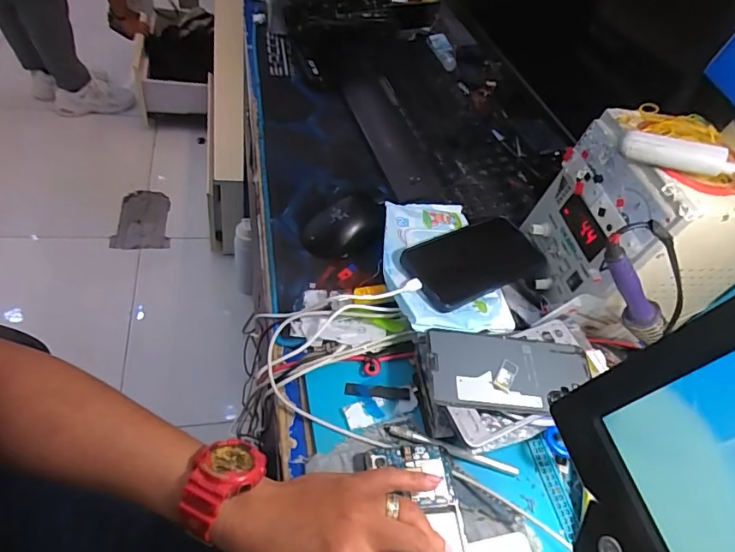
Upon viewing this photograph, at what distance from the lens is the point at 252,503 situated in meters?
0.351

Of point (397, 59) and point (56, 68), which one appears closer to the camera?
point (397, 59)

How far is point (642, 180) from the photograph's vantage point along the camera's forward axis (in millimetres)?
421

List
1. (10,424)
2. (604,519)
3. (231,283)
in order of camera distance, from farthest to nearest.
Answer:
(231,283)
(10,424)
(604,519)

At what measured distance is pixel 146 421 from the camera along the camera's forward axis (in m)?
0.384

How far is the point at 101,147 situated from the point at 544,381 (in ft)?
6.352

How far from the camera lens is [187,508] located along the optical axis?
34.2cm

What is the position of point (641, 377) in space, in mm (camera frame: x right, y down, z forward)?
(101, 38, 178)

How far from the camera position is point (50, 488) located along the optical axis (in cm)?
51.7

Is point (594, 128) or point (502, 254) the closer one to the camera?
point (594, 128)

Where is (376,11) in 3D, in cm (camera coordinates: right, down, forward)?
(1.5, -43.5, 79.3)

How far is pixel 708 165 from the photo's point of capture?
1.286ft

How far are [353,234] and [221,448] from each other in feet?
0.919

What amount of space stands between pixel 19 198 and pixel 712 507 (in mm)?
2111

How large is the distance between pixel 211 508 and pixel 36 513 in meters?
0.297

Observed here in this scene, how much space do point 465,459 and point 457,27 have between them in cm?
80.6

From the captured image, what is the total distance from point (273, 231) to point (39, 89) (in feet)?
5.812

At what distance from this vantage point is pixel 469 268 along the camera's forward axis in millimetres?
521

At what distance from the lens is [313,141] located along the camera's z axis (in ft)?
2.232

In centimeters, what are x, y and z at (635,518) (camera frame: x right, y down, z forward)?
(9.7, 8.8, 17.6)

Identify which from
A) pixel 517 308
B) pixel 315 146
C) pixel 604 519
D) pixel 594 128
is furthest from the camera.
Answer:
pixel 315 146

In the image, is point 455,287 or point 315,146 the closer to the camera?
point 455,287

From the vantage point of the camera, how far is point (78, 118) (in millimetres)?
1817
